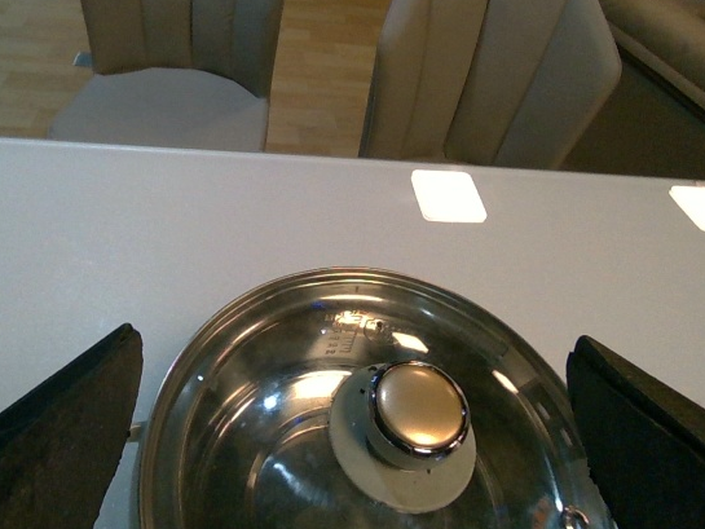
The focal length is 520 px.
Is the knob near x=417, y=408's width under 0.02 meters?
no
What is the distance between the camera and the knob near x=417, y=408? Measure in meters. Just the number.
0.218
